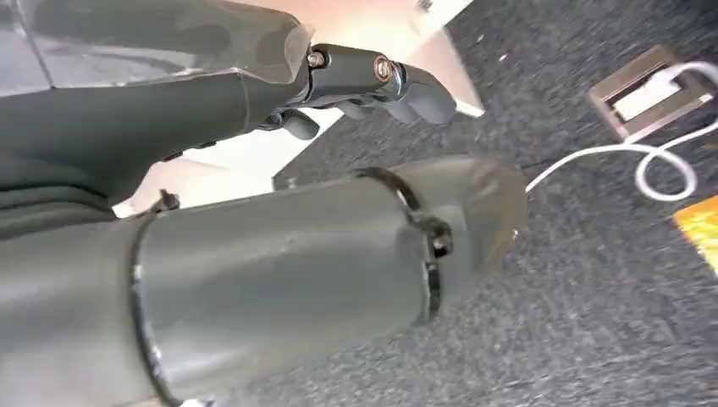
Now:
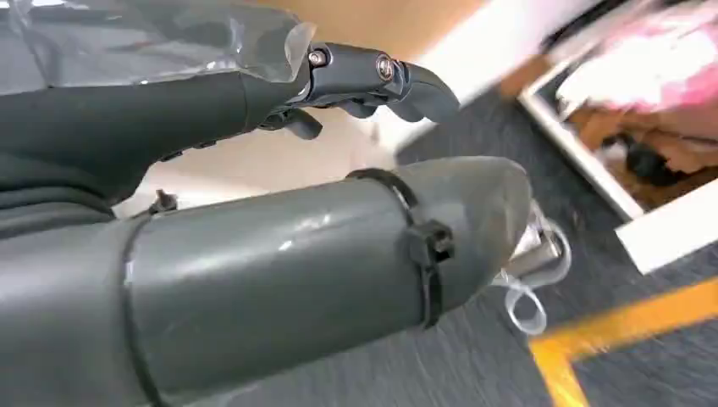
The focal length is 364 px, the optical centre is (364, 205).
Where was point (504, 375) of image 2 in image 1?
[631, 267]
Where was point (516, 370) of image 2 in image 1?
[649, 259]
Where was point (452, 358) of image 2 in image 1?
[556, 258]
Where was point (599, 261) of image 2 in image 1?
out of view
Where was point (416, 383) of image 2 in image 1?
[510, 292]
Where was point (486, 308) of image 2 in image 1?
[595, 196]
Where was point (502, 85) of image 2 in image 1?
out of view
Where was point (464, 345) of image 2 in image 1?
[570, 242]
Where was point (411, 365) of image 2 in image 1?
[501, 274]
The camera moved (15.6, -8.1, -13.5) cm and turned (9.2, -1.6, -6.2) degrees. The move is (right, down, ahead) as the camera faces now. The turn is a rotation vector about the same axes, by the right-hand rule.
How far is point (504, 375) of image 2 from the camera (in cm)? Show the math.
Same point in image 1: (631, 267)
Lens distortion: small
With the camera's turn undone = (631, 267) rotated by (-9.2, 1.6, 6.2) degrees = (649, 363)
Parallax in x = 649 - 504 = 145 px
Pixels from centre = 649 - 364 = 285 px
Depth = (focal length · move right - pixels from centre · move ahead) / parallax = (364 · 15.6 - 285 · (-13.5)) / 145 = (5678.4 - (-3847.5)) / 145 = 9525.9 / 145 = 65.7 cm
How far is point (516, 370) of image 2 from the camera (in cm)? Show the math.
Same point in image 1: (649, 259)
Lens distortion: small
With the camera's turn undone = (649, 259) rotated by (-9.2, 1.6, 6.2) degrees = (668, 356)
Parallax in x = 668 - 516 = 152 px
Pixels from centre = 668 - 364 = 304 px
Depth = (focal length · move right - pixels from centre · move ahead) / parallax = (364 · 15.6 - 304 · (-13.5)) / 152 = (5678.4 - (-4104)) / 152 = 9782.4 / 152 = 64.4 cm
